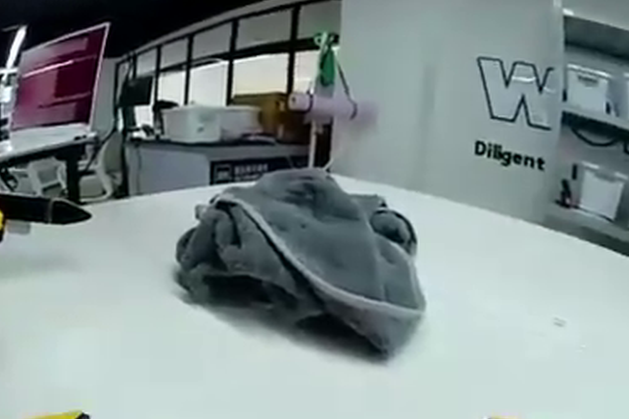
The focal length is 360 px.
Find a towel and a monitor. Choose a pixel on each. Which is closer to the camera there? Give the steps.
Towel: pixel (309, 255), depth: about 26.6 cm
Monitor: pixel (56, 79), depth: about 61.3 cm
Compare the depths: 26.6 < 61.3
Answer: towel
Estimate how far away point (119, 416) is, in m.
0.164
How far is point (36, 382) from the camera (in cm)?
17.1
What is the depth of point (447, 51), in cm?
208.4
